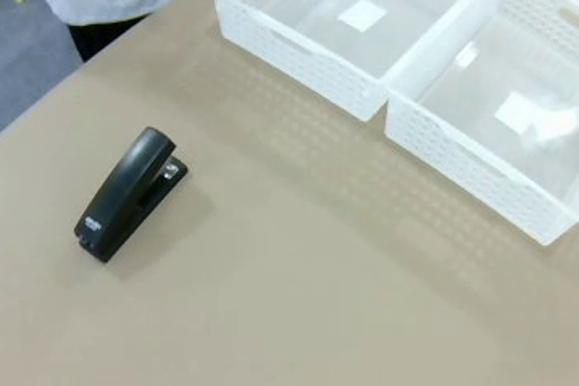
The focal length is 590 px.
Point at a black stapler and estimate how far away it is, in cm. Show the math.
Location: (147, 170)
Opposite edges: (82, 244), (172, 143)
Apparent size = sqrt((172 - 82)^2 + (244 - 143)^2) = 135 px
Actual size: about 11.5 cm
Depth = focal length * actual size / apparent size = 590 * 11.5 / 135 = 50.3 cm
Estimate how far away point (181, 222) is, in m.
0.524
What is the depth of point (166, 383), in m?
0.464
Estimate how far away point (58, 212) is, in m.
0.530
